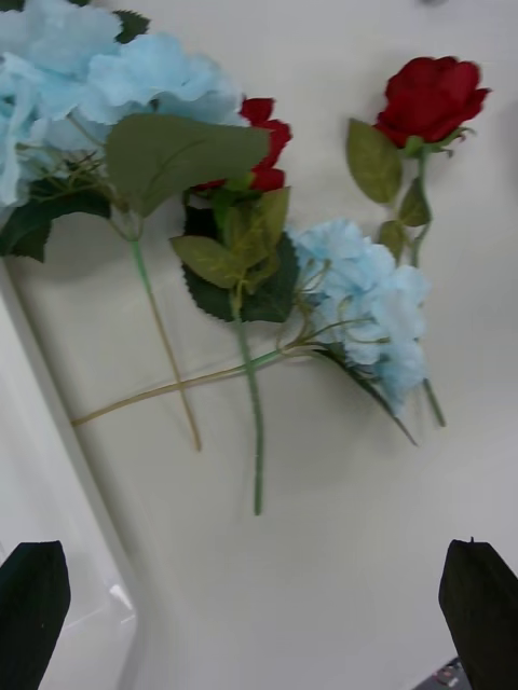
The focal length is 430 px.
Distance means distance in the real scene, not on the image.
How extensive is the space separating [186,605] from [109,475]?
12.2 centimetres

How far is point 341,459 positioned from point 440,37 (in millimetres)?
412

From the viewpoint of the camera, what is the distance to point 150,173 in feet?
0.818

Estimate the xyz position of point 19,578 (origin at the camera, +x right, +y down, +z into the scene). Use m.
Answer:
(-0.049, 0.048, 0.087)

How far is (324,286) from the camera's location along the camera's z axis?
32.2 cm

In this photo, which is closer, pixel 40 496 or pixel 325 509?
pixel 40 496

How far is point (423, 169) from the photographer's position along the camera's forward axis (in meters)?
0.355

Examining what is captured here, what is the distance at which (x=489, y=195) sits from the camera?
41.8cm

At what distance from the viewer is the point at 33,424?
0.267m

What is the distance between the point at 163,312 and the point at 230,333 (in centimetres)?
5.6

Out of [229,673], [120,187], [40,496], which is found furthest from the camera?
[229,673]

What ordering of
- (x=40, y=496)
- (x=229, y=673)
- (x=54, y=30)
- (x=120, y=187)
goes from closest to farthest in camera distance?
(x=54, y=30), (x=120, y=187), (x=40, y=496), (x=229, y=673)

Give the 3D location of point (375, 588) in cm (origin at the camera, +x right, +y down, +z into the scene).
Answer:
(10.7, 22.0, 37.9)

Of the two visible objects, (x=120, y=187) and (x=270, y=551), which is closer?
(x=120, y=187)

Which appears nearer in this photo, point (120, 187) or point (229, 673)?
point (120, 187)

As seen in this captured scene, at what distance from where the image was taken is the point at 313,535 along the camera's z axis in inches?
14.26

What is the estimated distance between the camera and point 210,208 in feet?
1.105

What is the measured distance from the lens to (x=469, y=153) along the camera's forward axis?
411 millimetres

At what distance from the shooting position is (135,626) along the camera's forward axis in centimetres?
27.8

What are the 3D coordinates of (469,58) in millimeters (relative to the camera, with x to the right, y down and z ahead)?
(210, -283, 412)

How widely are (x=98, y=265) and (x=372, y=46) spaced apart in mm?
316

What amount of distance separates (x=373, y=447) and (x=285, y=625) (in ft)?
0.553

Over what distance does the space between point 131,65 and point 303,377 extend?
0.816 ft
